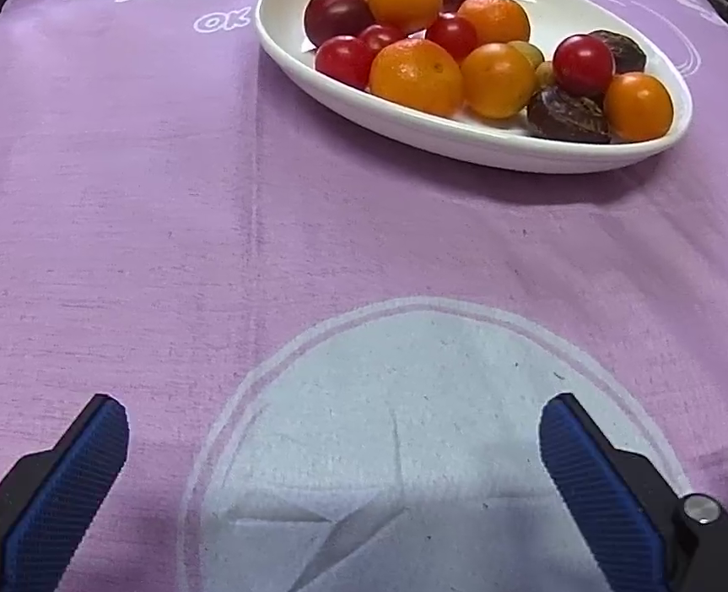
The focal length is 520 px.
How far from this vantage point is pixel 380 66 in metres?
0.21

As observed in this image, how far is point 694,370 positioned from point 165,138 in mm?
247

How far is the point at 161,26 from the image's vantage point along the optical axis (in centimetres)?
29.0

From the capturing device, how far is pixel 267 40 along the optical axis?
21.7cm

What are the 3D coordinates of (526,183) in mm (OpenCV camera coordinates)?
(73, -49, 221)

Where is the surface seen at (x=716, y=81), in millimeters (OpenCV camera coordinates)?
(278, -158, 309)

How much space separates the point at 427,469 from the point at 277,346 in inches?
2.38

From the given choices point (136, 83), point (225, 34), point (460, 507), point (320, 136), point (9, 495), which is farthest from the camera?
point (225, 34)

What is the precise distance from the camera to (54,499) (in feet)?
0.25

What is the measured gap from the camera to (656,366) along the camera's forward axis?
0.552 feet

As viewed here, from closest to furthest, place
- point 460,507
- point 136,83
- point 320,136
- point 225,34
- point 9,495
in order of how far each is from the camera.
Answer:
point 9,495, point 460,507, point 320,136, point 136,83, point 225,34

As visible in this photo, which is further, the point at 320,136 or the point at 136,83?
the point at 136,83

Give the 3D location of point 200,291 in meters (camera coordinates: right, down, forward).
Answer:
(-0.056, -0.001, 0.173)

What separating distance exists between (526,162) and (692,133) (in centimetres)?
16.2

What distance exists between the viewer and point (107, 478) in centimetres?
10.1

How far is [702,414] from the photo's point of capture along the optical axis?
0.16 meters

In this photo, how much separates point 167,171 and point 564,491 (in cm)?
19.2

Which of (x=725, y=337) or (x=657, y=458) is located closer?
(x=657, y=458)

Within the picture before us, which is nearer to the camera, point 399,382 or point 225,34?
point 399,382

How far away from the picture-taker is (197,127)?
0.745ft

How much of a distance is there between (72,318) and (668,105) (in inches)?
10.48

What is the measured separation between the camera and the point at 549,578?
0.12m

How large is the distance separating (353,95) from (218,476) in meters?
0.14
